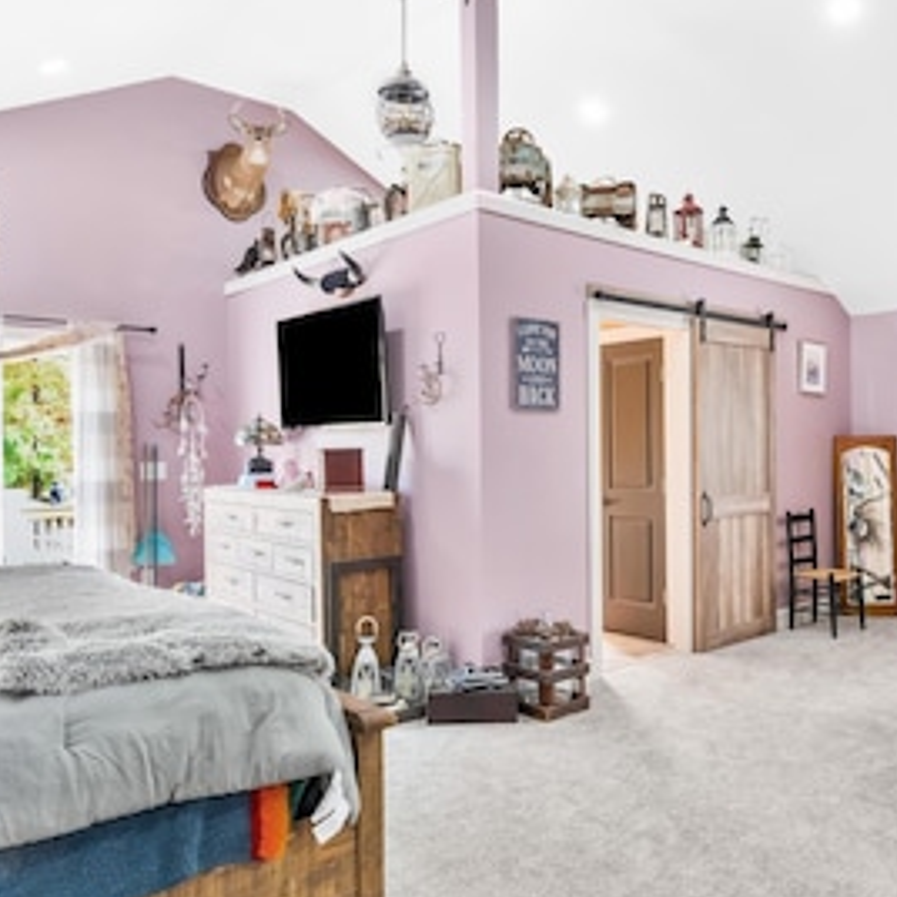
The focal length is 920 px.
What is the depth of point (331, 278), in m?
4.891
